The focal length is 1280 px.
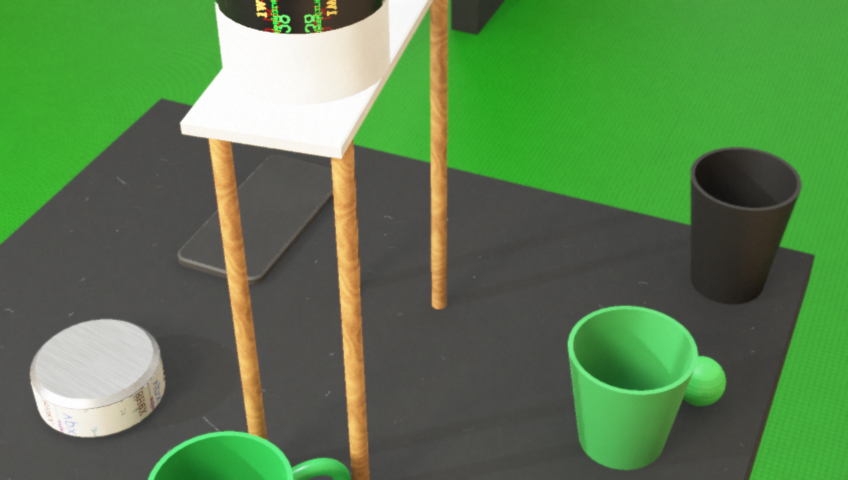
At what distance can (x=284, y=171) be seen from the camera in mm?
1063

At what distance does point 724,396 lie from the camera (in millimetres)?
866

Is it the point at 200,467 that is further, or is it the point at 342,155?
the point at 200,467

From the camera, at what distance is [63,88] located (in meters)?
2.771

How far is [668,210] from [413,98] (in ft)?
2.062

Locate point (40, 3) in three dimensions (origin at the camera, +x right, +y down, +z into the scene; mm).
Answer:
(-923, -569, 3077)

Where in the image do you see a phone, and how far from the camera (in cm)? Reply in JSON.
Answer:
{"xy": [265, 217], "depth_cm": 101.4}

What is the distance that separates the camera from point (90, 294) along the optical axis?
95.5 centimetres

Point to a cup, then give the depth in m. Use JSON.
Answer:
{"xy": [633, 365], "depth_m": 0.837}

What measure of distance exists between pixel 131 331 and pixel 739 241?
16.73 inches

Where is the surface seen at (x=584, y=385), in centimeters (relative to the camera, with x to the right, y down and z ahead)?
(9.8, 8.8, 77.7)

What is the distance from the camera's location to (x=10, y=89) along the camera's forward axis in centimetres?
277.0

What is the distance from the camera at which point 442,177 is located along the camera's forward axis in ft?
2.840

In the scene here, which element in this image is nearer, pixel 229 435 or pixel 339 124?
pixel 339 124

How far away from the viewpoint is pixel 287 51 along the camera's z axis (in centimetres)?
62.1

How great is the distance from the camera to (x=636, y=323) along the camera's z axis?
32.33 inches

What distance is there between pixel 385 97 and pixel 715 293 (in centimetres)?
185.1

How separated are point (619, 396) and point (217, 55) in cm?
225.1

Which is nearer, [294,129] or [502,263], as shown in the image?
[294,129]
